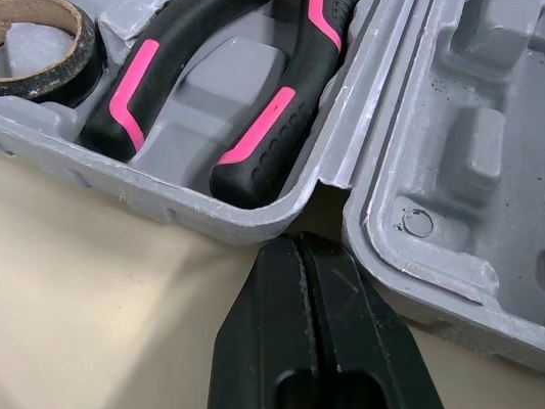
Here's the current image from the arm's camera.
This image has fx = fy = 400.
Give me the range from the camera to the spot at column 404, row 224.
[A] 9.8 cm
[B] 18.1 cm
A
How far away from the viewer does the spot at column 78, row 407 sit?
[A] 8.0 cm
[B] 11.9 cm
A
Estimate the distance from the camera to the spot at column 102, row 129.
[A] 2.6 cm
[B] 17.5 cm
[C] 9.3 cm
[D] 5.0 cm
C
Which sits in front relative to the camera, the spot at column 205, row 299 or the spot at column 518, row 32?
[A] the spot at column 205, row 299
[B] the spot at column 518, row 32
A
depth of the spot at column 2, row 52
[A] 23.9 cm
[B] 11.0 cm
B
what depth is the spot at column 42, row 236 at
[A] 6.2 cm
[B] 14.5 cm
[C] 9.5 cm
C
